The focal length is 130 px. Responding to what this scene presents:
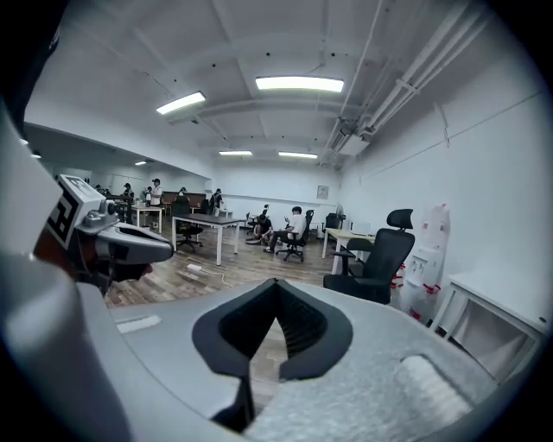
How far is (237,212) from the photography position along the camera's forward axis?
18.233 ft

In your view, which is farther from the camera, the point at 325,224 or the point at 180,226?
the point at 325,224

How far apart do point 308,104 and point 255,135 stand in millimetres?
2103

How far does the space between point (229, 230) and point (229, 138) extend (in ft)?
11.315

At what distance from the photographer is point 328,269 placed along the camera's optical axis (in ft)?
7.660

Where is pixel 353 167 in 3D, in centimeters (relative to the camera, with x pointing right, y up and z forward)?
(241.5, 156.4, 354.8)

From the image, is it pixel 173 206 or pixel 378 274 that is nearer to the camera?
pixel 378 274

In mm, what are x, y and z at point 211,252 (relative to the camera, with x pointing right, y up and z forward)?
(-1362, -723, 2560)

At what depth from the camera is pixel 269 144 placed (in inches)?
156.26

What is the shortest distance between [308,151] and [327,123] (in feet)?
4.260

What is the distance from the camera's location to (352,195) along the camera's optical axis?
3627 millimetres

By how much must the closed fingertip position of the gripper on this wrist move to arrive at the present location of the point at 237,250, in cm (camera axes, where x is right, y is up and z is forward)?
(-84.3, -66.4, 267.5)

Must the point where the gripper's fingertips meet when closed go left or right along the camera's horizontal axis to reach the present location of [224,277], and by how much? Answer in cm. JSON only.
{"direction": "left", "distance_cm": 74.1}

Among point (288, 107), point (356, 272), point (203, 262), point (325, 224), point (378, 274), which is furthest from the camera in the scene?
point (325, 224)

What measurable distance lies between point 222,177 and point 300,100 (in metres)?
4.558

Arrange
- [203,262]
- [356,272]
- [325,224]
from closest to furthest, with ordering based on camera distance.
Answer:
[356,272]
[203,262]
[325,224]

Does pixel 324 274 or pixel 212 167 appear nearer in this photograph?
pixel 324 274

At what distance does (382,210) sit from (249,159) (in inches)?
197.70

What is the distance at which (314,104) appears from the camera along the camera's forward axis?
2.184 metres

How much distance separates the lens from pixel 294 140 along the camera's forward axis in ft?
12.532

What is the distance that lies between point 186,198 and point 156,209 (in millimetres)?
1491

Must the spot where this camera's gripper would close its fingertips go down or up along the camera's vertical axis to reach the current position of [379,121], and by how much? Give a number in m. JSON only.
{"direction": "up", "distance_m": 1.658}

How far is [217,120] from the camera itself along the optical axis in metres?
3.062

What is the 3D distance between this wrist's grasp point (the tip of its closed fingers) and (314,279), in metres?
2.176

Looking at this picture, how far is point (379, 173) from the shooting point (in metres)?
2.236

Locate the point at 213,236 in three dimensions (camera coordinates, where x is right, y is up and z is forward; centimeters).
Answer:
(-193.5, -55.5, 385.5)

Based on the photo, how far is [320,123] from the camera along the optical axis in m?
2.817
